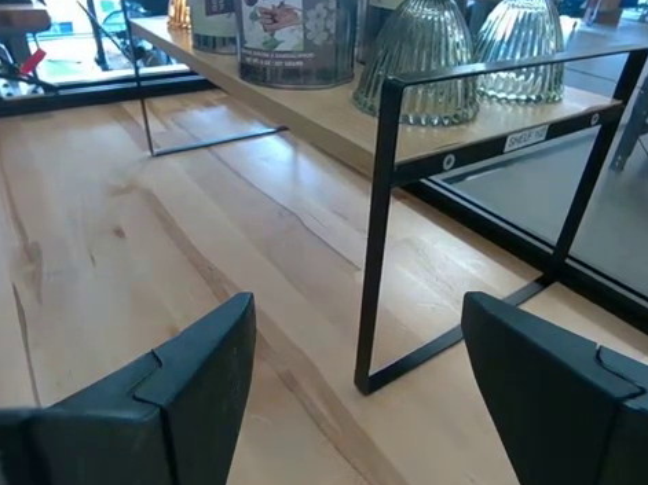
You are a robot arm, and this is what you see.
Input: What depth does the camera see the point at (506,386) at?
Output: 8.6 cm.
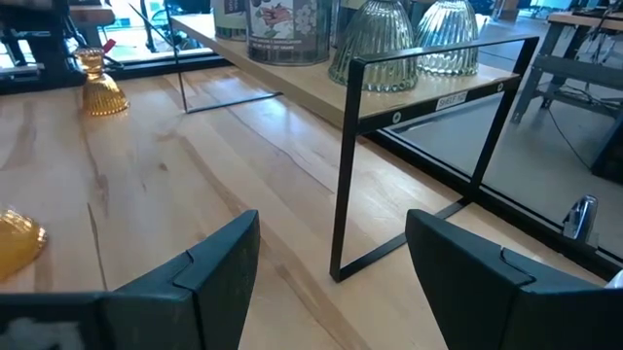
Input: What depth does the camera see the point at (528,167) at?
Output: 195.3 cm.
